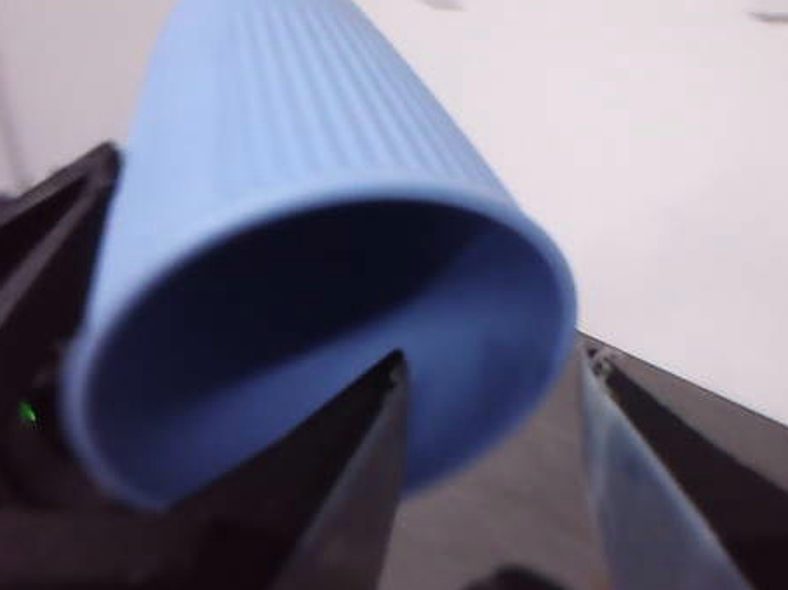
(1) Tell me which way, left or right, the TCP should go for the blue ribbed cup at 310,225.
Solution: left
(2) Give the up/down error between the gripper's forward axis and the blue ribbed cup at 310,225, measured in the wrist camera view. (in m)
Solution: 0.005 m up
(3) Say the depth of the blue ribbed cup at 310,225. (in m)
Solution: 0.183 m
